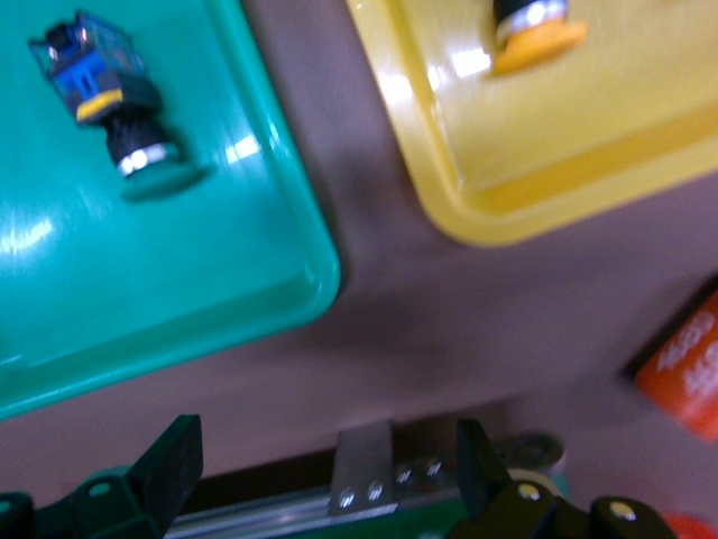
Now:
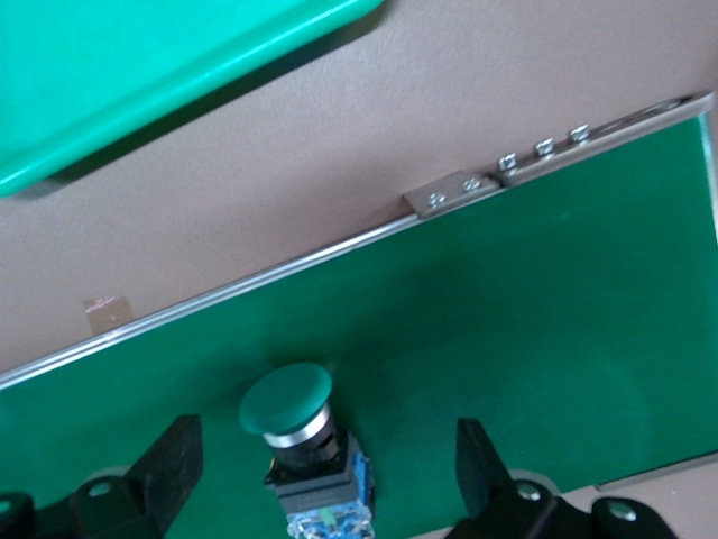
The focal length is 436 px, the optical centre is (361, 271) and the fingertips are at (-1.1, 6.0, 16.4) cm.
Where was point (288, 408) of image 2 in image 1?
out of view
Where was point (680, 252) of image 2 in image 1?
out of view
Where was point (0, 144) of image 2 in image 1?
[4, 363]
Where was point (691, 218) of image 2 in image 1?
out of view
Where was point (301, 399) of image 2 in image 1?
out of view
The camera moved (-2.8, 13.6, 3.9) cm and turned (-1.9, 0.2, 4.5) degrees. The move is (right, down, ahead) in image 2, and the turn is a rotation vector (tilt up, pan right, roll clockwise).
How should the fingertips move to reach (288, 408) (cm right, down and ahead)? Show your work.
In image 1: out of view, so can't triangulate
Estimated depth ~ 17.7 cm
Right of the camera = (x - centre x) * depth / focal length = (288 - 361) * 17.7 / 436 = -3.0 cm
Down from the camera = (y - centre y) * depth / focal length = (408 - 271) * 17.7 / 436 = 5.6 cm
From the fingertips = (right, down, depth) - fingertips = (-3.0, 5.6, 17.7) - (-1.1, 6.0, 16.4) = (-1.9, -0.4, 1.3) cm
If I closed now, would that point be between the fingertips? maybe
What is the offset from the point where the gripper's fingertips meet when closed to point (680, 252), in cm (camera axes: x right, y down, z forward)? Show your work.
In image 1: out of view, so can't triangulate
Estimated depth ~ 17.3 cm
Right of the camera = (x - centre x) * depth / focal length = (680 - 361) * 17.3 / 436 = 12.7 cm
Down from the camera = (y - centre y) * depth / focal length = (252 - 271) * 17.3 / 436 = -0.8 cm
From the fingertips = (right, down, depth) - fingertips = (12.7, -0.8, 17.3) - (-1.1, 6.0, 16.4) = (13.8, -6.8, 0.9) cm
If I closed now, would that point be between the fingertips? no
